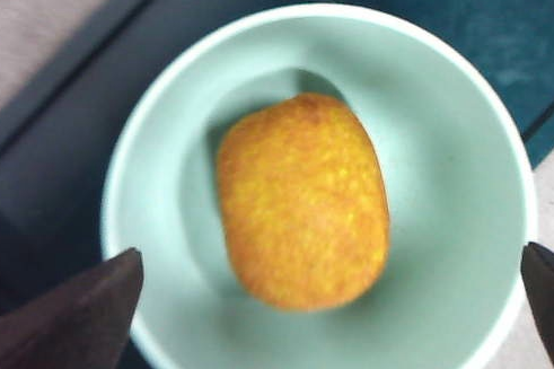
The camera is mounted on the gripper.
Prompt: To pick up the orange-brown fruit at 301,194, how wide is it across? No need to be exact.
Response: ~2in

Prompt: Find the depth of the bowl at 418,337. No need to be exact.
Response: ~7in

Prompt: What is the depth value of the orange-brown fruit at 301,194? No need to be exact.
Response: ~6in

